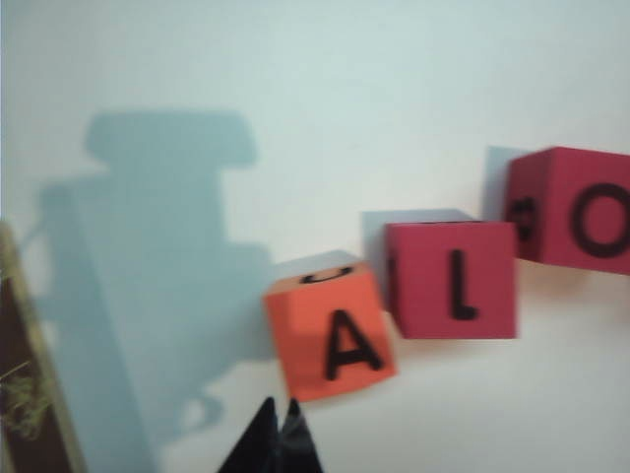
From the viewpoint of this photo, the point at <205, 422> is 0.25 m away.
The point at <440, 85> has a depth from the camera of 0.24 m.
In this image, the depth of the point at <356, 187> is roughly 0.24 m.
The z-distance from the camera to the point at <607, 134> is 0.23 m.
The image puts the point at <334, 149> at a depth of 0.24 m.
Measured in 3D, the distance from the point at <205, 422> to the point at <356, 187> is 0.16 m.
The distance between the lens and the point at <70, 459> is 0.25 m.
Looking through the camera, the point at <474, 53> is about 0.23 m away.
